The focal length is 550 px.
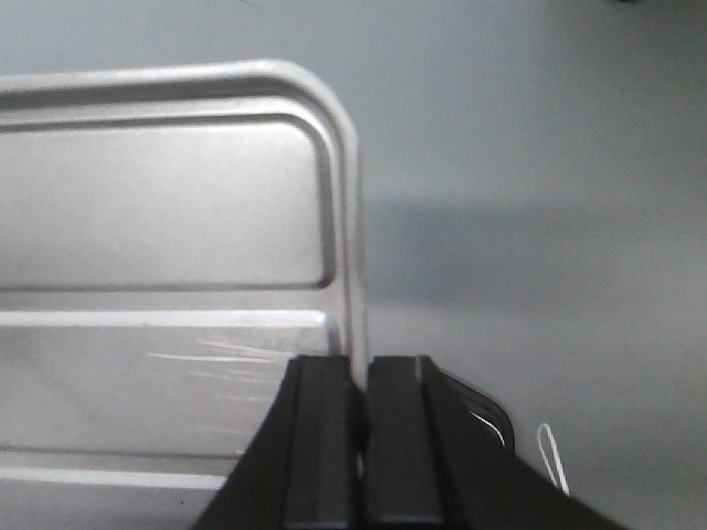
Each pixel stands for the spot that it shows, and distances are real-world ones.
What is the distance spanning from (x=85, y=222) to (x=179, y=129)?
0.121 feet

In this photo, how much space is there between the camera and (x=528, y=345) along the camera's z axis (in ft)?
3.270

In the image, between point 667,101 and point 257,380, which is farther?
point 667,101

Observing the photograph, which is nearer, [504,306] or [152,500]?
[152,500]

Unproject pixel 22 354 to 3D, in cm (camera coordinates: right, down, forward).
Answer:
(-9.3, 3.1, 15.6)

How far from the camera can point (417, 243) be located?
98.0 cm

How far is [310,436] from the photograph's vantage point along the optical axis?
0.090 metres

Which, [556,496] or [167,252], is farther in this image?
[167,252]

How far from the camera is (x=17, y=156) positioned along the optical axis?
0.466 ft

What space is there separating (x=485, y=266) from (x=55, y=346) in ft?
2.887

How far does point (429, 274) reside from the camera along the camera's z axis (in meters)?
0.988

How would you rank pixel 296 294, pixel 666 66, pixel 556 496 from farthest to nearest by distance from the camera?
pixel 666 66, pixel 296 294, pixel 556 496

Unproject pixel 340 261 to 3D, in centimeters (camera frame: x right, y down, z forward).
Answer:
(-0.3, 0.3, 13.4)

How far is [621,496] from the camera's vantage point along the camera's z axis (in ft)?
3.347

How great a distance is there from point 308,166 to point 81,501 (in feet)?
0.400

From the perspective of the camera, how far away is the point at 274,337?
0.145 meters

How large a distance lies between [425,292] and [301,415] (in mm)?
914

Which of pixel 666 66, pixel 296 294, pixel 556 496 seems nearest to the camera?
pixel 556 496

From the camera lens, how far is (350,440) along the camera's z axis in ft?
0.299

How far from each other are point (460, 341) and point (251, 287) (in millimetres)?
907

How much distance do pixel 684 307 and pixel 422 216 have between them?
49.0 cm

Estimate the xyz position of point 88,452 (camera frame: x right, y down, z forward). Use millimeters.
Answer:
(-78, 61, 163)

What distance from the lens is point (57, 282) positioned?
150 mm
